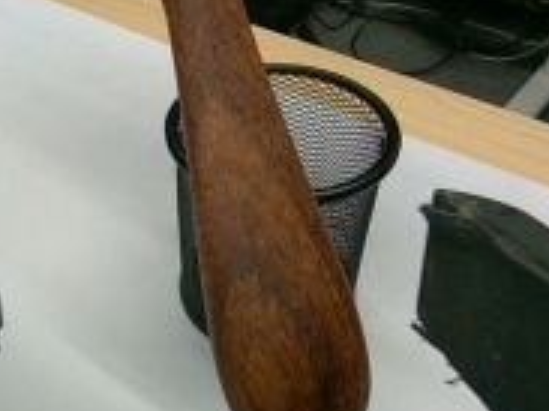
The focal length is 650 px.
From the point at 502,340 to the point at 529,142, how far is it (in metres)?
0.400

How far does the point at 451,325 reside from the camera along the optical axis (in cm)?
9.9

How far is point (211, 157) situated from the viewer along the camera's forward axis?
125 mm

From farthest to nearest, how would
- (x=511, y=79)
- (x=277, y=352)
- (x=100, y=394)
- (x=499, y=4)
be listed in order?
(x=499, y=4), (x=511, y=79), (x=100, y=394), (x=277, y=352)

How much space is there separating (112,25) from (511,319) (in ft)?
1.581

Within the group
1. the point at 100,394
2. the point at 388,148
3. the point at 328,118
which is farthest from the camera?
the point at 328,118

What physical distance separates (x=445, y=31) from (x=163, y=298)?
1.713 m

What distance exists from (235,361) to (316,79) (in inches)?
7.41

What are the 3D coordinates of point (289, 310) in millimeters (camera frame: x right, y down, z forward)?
(2, 18, 117)

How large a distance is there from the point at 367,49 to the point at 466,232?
174.6 centimetres

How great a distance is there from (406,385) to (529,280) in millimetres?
221

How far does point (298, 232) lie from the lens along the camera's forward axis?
0.405 feet

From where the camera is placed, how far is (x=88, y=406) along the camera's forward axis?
0.873ft

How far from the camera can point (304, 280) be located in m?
0.119

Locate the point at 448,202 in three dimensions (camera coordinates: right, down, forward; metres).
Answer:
(0.024, 0.000, 0.099)

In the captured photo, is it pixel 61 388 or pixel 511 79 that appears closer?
pixel 61 388

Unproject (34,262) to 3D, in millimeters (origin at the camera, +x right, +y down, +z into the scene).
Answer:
(-123, 30, 321)

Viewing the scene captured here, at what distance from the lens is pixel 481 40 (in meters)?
1.837

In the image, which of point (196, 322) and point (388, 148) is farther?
point (196, 322)

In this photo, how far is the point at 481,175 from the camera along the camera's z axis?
0.397m

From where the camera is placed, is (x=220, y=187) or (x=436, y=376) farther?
(x=436, y=376)

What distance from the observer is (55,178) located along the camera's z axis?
1.215 ft

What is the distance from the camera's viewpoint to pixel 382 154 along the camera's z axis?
0.249 metres
